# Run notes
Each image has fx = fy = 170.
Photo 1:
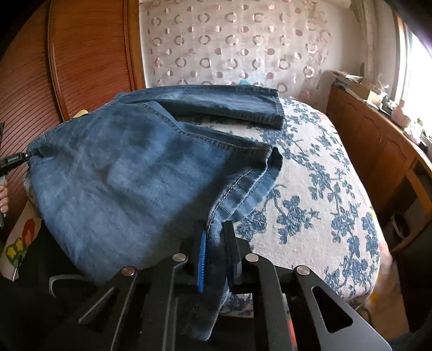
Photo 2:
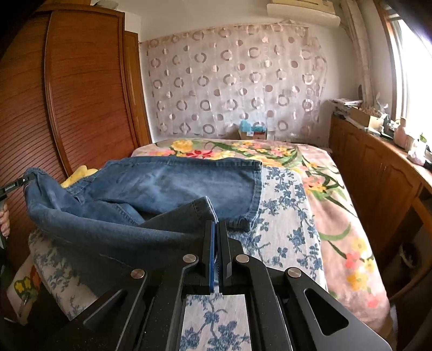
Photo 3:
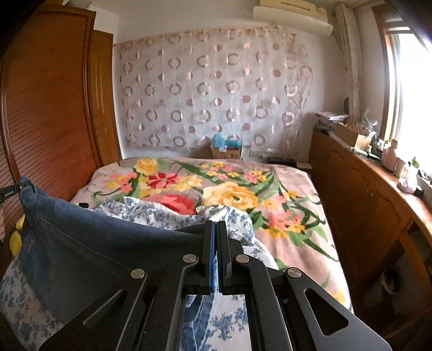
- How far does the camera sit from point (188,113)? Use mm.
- Its depth is about 1709 mm.
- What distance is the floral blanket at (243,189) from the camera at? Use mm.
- Roughly 879 mm from the viewpoint.
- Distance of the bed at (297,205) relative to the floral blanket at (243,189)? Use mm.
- My estimate is 296 mm.
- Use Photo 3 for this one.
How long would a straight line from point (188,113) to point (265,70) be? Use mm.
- My estimate is 969 mm.
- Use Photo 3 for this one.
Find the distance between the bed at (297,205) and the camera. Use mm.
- Somewhere near 751 mm.
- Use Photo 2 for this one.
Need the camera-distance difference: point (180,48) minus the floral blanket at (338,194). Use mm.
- Point (180,48) is 891 mm farther back.
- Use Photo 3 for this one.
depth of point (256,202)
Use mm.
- Maybe 782 mm.
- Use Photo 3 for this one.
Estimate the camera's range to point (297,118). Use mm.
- About 1564 mm from the camera.
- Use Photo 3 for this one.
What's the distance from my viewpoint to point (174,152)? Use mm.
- Point (174,152) sits about 1944 mm away.
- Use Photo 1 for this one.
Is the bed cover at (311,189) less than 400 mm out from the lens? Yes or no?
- yes
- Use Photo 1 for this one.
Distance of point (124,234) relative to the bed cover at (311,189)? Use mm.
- Somewhere around 171 mm.
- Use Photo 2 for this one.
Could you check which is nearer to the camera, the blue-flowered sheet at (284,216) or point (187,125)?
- The blue-flowered sheet at (284,216) is closer to the camera.
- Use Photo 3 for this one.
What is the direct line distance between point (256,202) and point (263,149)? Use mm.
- Estimated: 1166 mm.
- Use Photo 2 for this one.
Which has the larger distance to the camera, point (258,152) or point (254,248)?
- Probably point (258,152).
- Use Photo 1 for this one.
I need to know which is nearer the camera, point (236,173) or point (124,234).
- Looks like point (124,234).
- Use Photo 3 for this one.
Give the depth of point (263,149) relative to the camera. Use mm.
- The camera is 1789 mm from point (263,149).
